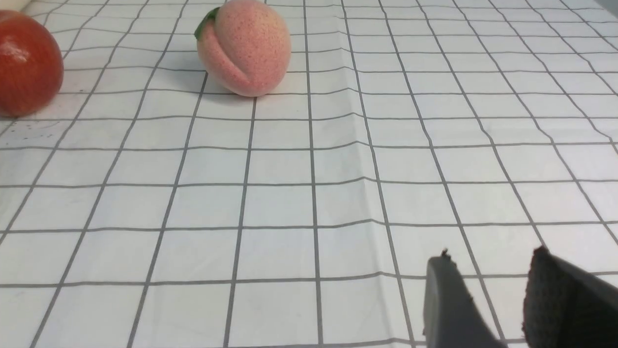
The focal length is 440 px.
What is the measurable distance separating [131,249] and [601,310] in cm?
26.5

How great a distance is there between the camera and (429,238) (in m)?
0.294

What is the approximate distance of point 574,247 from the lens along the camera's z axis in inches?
11.36

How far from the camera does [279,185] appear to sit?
0.331 meters

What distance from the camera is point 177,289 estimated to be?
26.4 cm

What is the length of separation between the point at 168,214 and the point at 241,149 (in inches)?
3.25

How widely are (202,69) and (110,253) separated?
0.233 meters

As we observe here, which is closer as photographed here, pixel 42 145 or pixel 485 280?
pixel 485 280

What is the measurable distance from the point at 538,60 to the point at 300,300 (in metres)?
0.385

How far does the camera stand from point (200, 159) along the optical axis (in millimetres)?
352

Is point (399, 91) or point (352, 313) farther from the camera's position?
point (399, 91)

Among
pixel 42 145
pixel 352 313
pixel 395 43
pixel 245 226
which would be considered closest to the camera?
pixel 352 313

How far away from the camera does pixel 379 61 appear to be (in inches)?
18.62

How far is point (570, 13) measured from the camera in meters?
0.570

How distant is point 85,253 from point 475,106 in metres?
0.340

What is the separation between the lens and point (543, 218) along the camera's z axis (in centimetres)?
30.8

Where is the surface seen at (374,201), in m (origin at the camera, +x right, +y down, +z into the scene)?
(0.047, 0.020, 0.319)

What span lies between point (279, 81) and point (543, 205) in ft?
0.767

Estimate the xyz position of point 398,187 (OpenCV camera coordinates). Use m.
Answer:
(0.066, 0.010, 0.330)

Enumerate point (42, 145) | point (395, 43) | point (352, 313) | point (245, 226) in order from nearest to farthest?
point (352, 313)
point (245, 226)
point (42, 145)
point (395, 43)

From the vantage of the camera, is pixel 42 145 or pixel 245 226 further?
pixel 42 145

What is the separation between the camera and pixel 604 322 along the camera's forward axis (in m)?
0.079

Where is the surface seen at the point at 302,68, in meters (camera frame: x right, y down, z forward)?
(-0.006, -0.109, 0.460)
